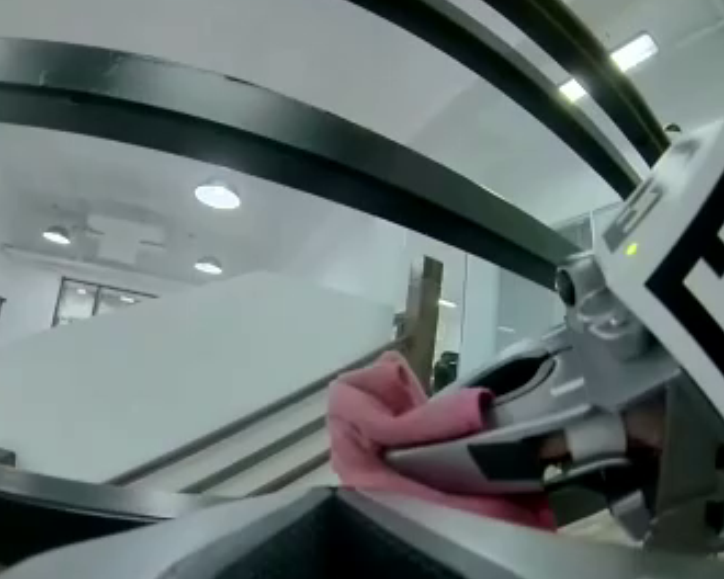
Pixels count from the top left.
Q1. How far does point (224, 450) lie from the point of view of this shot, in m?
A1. Approximately 1.24 meters

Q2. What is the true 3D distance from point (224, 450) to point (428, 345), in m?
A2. Approximately 1.13 meters

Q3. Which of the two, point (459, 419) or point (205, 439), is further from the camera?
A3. Point (205, 439)

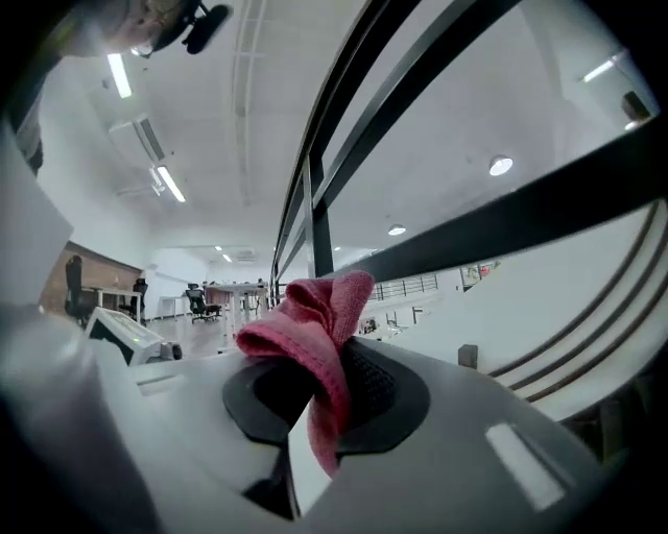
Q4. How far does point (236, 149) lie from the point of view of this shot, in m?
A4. Approximately 2.34 meters

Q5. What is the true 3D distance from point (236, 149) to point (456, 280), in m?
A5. Approximately 8.38 meters

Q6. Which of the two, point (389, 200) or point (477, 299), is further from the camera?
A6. Point (389, 200)

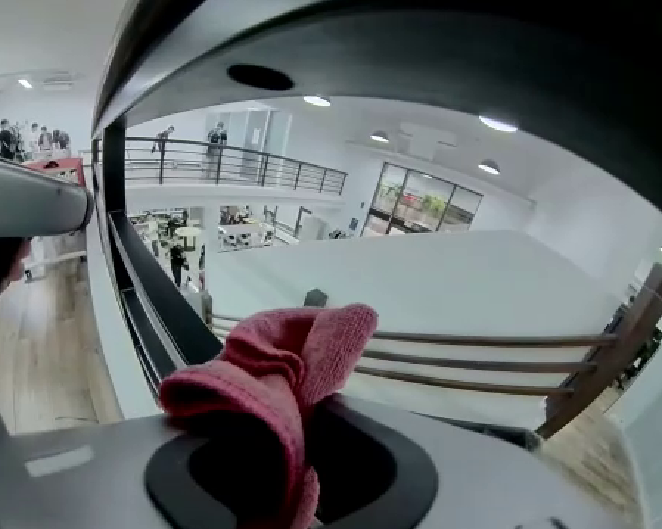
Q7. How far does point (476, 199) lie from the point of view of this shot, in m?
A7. Approximately 5.69 meters

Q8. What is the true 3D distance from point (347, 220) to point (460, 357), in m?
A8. Approximately 6.90 meters

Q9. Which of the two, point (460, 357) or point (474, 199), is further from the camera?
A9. Point (474, 199)

